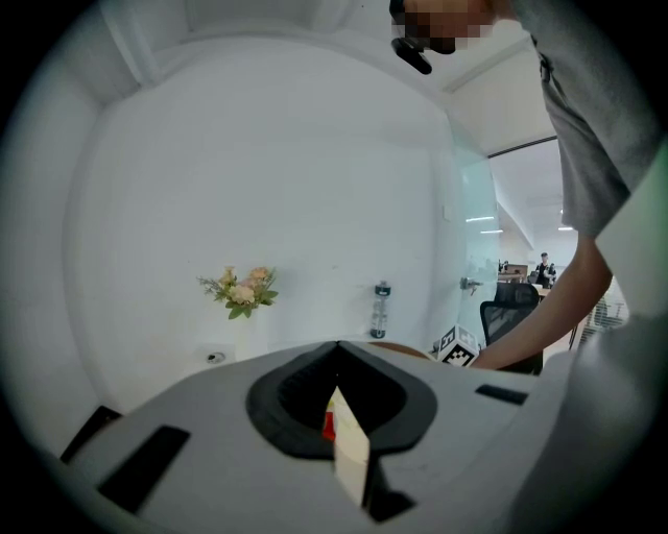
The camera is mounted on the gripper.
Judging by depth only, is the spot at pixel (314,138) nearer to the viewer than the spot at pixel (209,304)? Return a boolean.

False

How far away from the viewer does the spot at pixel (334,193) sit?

62.0 cm

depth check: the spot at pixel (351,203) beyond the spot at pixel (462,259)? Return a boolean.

False

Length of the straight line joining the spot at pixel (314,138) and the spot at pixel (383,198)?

41.9 cm

